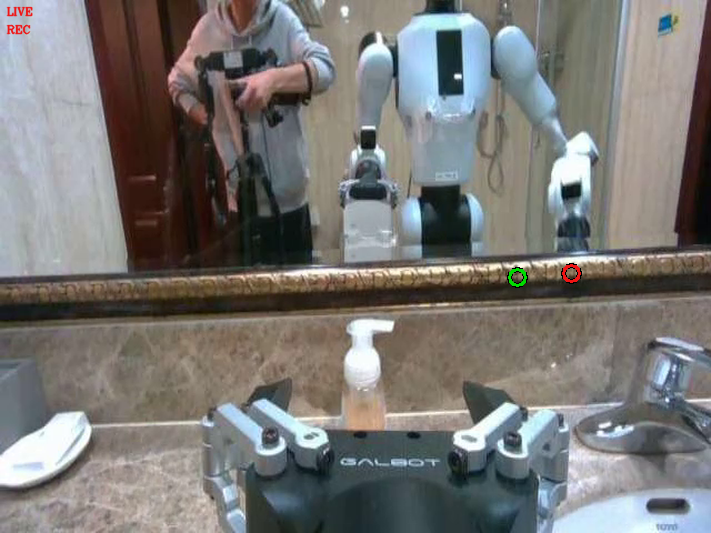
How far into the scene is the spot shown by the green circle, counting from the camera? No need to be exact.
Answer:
39 cm.
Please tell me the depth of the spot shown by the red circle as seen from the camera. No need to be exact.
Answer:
39 cm.
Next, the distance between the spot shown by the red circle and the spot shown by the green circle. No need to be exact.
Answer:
6 cm.
